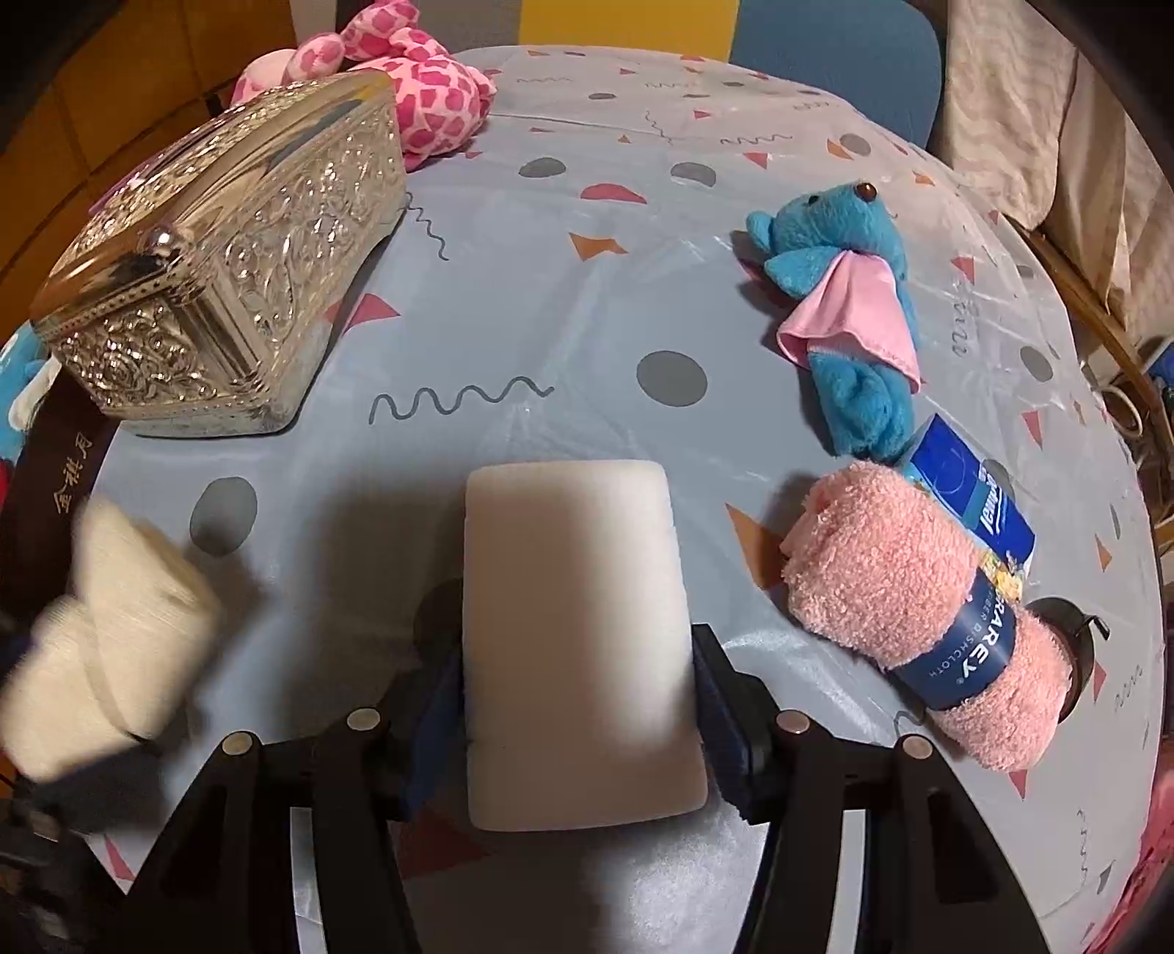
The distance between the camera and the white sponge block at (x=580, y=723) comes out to 0.089 m.
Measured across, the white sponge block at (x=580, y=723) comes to 0.052 m.
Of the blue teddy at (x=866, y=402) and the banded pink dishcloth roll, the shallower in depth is the banded pink dishcloth roll.
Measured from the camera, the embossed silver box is 0.089 m away.
